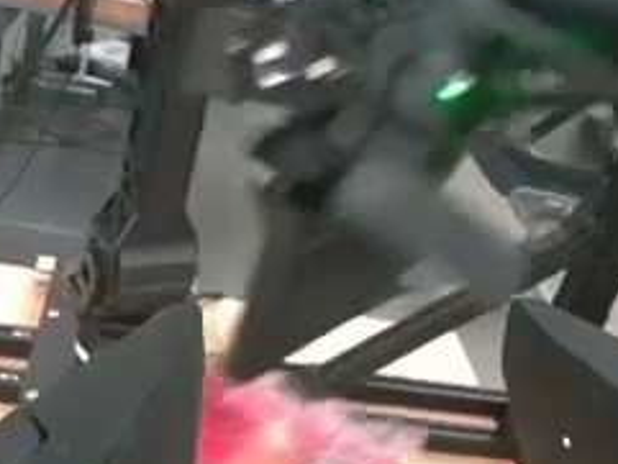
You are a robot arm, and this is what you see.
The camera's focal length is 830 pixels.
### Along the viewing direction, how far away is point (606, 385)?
approximately 8.1 cm

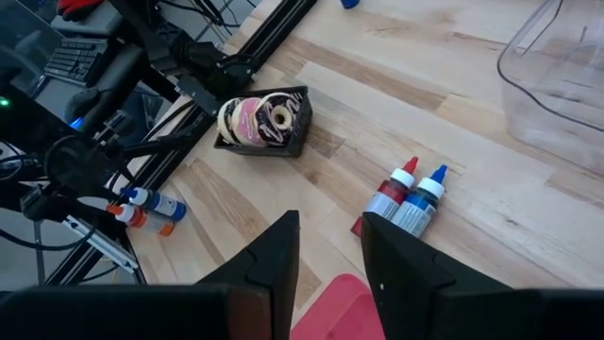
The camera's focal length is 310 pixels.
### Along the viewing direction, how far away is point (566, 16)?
approximately 38.5 cm

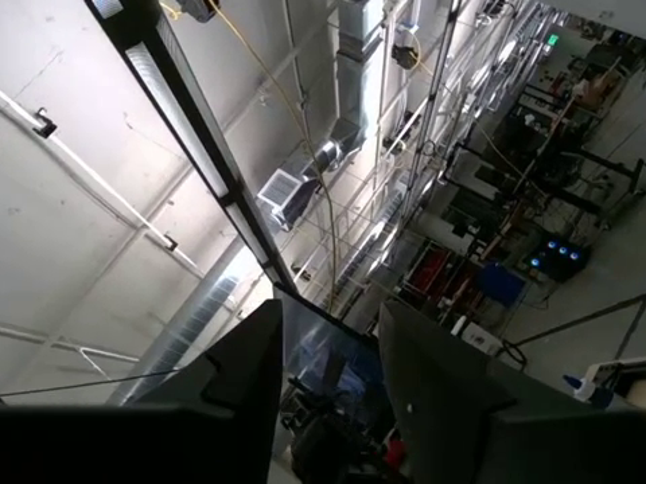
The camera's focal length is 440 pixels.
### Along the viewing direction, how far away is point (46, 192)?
approximately 245.0 cm

